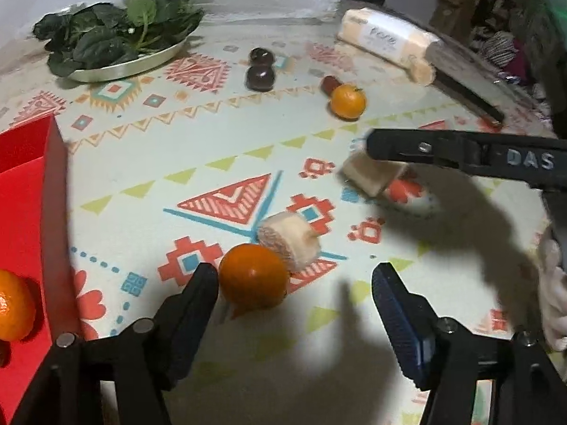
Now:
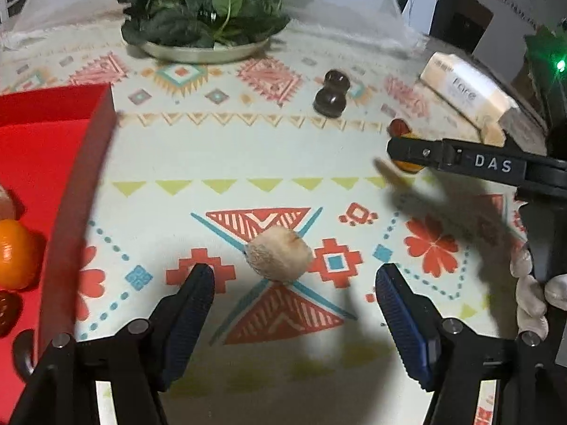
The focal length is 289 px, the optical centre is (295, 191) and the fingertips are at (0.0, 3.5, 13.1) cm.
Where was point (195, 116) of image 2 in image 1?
[139, 124]
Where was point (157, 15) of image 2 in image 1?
[78, 42]
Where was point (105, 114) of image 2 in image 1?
[56, 146]
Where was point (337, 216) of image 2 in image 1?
[297, 173]
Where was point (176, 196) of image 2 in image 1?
[144, 199]
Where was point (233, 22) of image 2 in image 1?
[151, 30]
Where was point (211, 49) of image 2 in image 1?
[136, 60]
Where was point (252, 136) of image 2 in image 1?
[197, 126]
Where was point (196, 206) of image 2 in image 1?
[166, 202]
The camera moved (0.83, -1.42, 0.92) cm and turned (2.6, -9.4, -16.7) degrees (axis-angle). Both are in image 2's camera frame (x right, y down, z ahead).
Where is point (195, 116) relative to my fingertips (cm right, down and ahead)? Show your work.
In image 1: (139, 124)
Lens distortion: too large to triangulate
Estimated depth ≈ 22.0 cm
Right of the camera ≈ -8.2 cm
Down from the camera ≈ -6.1 cm
From the fingertips = (right, down, depth) - fingertips = (-8.2, -6.1, 22.0) - (0.0, 3.5, 13.1) = (-8.2, -9.6, 8.9) cm
Would the fingertips close on that exact spot? no
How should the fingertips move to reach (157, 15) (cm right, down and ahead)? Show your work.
In image 1: (78, 42)
Lens distortion: too large to triangulate
Estimated depth ≈ 21.2 cm
Right of the camera ≈ -13.1 cm
Down from the camera ≈ -16.6 cm
From the fingertips = (right, down, depth) - fingertips = (-13.1, -16.6, 21.2) - (0.0, 3.5, 13.1) = (-13.1, -20.1, 8.1) cm
Would the fingertips close on that exact spot? no
